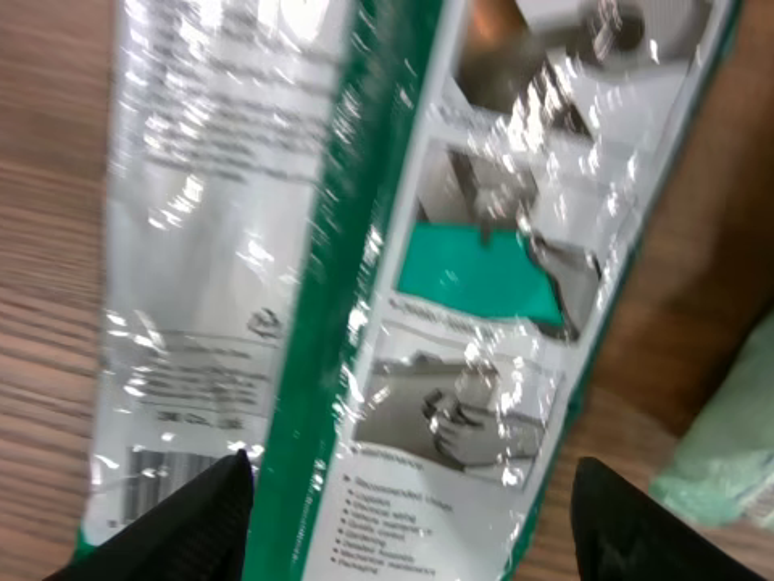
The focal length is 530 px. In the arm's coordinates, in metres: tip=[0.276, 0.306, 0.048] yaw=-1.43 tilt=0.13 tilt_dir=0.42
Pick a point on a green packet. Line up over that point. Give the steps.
Green packet: at (386, 176)
Spot straight below the gripper: (418, 352)
Error right in the image ≈ -0.008 m
Error up in the image ≈ 0.049 m
Image right, in the arm's axes = (cos(yaw), sin(yaw)) = (cos(-1.43), sin(-1.43)) = (0.140, -0.990)
Image up, in the arm's axes = (-sin(yaw), cos(yaw)) = (0.990, 0.140)
Move = error right × image right + error up × image up = -0.008 × (0.140, -0.990) + 0.049 × (0.990, 0.140) = (0.047, 0.015) m
Goal = tip + move = (0.276, 0.306) + (0.047, 0.015) = (0.323, 0.321) m
Length of the move = √(0.047² + 0.015²) = 0.049 m
Lined up before moving (within 0.02 m)? 0.049 ≥ 0.02, so no
